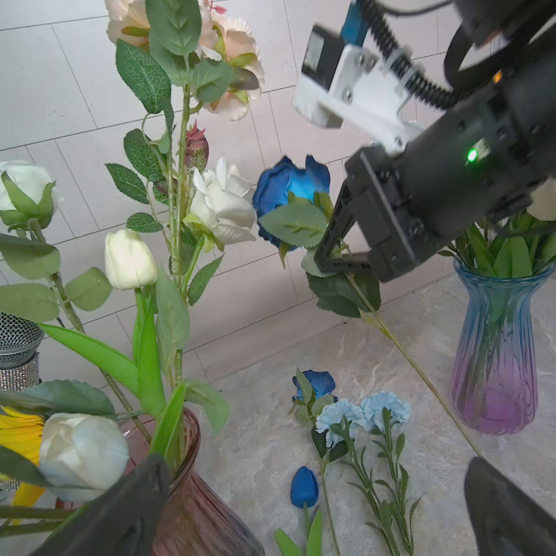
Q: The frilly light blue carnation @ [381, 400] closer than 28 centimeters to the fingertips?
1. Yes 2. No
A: 2
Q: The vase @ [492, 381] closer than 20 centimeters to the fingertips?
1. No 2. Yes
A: 1
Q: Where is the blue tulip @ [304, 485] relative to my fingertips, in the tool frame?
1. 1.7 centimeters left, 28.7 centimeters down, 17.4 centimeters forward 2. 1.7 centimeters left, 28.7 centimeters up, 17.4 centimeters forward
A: 1
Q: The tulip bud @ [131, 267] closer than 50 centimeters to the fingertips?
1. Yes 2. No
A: 1
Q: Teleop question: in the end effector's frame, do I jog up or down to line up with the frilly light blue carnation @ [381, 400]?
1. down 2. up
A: 1
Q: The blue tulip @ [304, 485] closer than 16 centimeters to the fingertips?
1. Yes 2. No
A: 2
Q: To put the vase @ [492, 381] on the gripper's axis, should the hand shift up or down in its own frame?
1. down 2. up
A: 1
